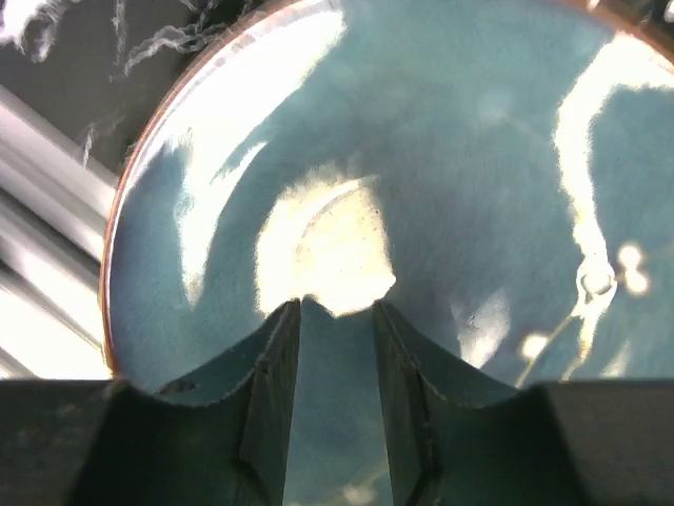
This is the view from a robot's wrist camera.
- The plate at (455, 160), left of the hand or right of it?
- right
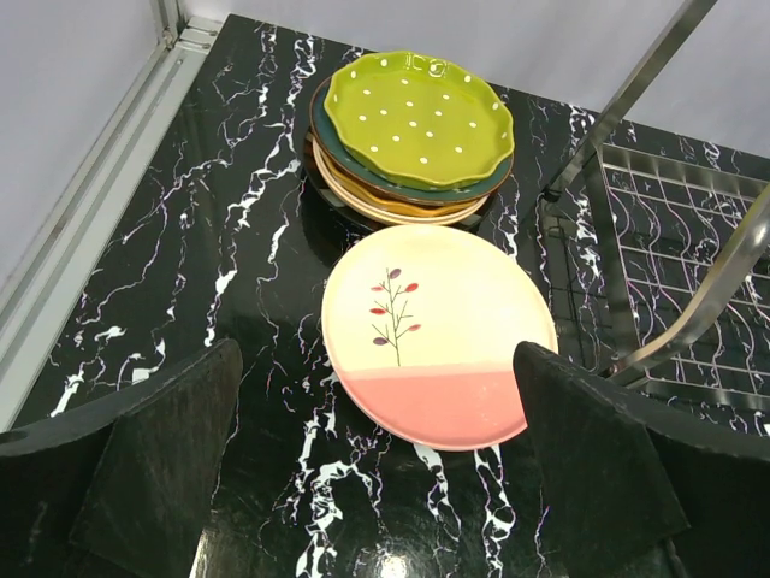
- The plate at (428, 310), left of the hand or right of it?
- right
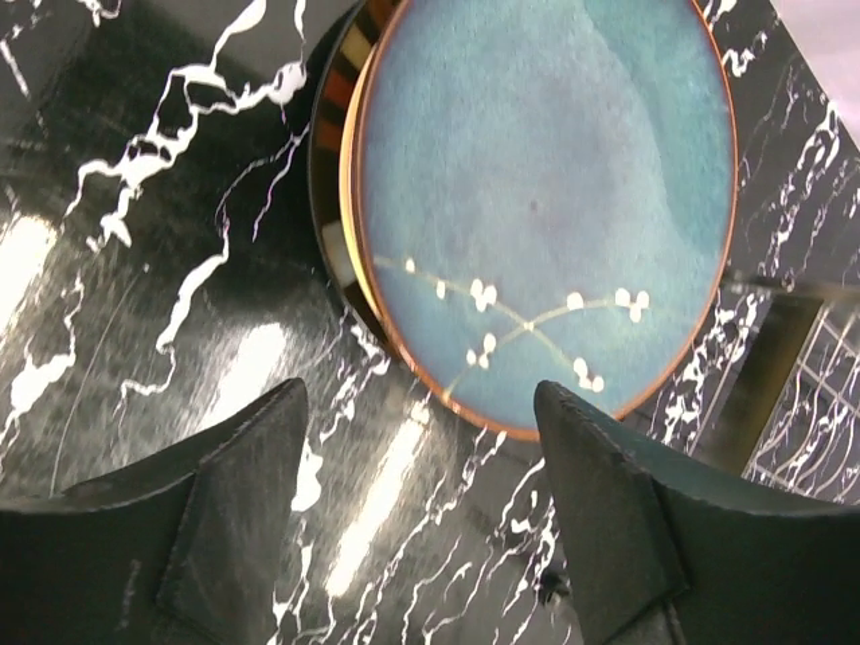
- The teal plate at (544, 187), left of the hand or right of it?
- right
